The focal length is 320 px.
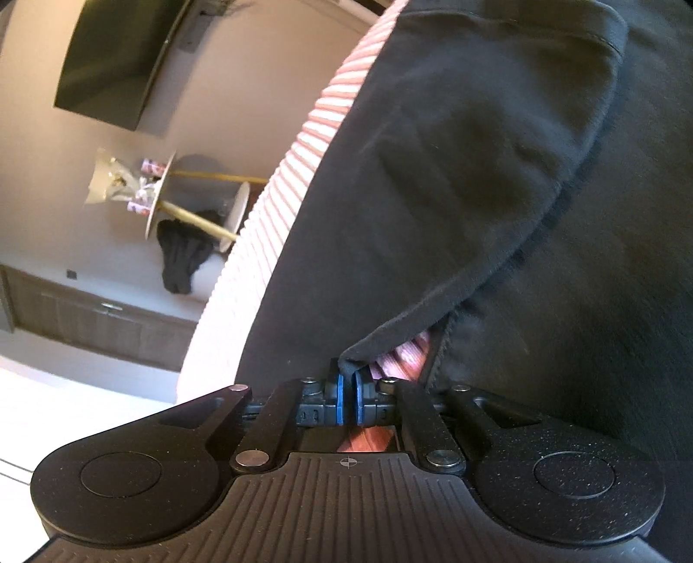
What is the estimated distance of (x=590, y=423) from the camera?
7.8cm

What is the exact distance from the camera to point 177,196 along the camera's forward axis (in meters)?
1.634

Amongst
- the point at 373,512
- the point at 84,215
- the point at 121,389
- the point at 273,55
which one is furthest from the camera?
the point at 121,389

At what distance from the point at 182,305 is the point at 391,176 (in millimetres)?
2733

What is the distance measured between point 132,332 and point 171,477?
3190 millimetres

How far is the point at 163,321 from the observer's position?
255.8cm

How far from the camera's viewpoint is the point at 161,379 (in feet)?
8.755

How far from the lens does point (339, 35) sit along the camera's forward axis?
122.5 cm

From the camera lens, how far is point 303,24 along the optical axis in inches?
45.17

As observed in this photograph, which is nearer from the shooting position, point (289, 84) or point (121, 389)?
point (289, 84)

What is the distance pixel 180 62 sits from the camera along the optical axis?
113.7cm

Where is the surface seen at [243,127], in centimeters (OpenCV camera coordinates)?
(-58.3, -90.2, 151.4)

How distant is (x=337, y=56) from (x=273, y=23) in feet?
1.210

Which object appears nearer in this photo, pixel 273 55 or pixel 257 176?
pixel 273 55

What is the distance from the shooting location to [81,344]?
238.6 cm

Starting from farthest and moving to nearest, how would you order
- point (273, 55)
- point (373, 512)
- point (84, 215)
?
point (84, 215)
point (273, 55)
point (373, 512)

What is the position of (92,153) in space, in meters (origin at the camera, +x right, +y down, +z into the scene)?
(-1.511, -0.830, 1.314)

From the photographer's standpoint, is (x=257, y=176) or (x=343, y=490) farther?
(x=257, y=176)

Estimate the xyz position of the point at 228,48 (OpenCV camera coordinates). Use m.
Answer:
(-0.599, -1.196, 1.162)

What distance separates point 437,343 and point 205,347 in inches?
16.12

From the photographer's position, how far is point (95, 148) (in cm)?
130.1

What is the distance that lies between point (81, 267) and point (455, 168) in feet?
9.253

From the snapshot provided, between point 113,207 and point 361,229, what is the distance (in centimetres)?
219.1
